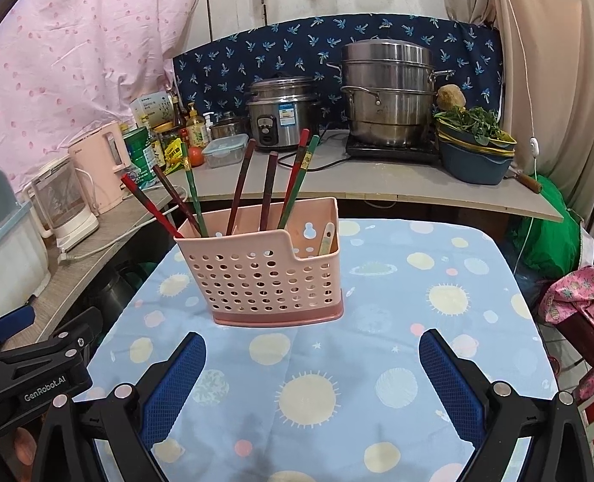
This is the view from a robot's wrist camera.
nearer the camera? pixel 371,418 or pixel 497,238
Reply in plain English. Should be pixel 371,418.
Where along the depth axis is pixel 356,315, counting from the camera in meters? Reply in plain English. Somewhere near 0.336 m.
Work out how far pixel 401,256 is from the camera's viewpoint. Give it in meters. Reply in plain English. About 0.423 m from the camera.
